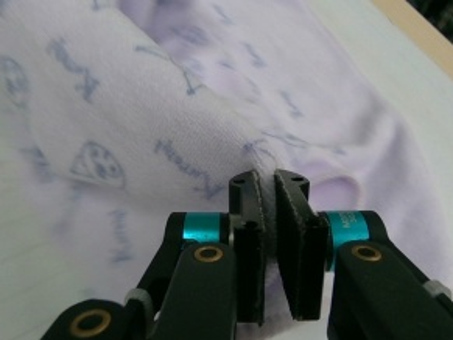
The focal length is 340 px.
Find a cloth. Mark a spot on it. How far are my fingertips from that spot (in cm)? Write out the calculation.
Where the fingertips would meet: at (256, 206), depth: about 11.2 cm
Cloth: at (173, 94), depth: about 13.0 cm
Forward = object depth - fingertip depth = 13.0 - 11.2 = 1.8 cm
Right of the fingertips: about -3.0 cm
Down from the fingertips: about -4.2 cm
Total distance = sqrt(forward^2 + right^2 + down^2) = sqrt(1.8^2 + (-3.0)^2 + (-4.2)^2) = 5.5 cm
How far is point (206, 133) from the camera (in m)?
0.12
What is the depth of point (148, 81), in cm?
13.1
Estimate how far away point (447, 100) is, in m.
0.29
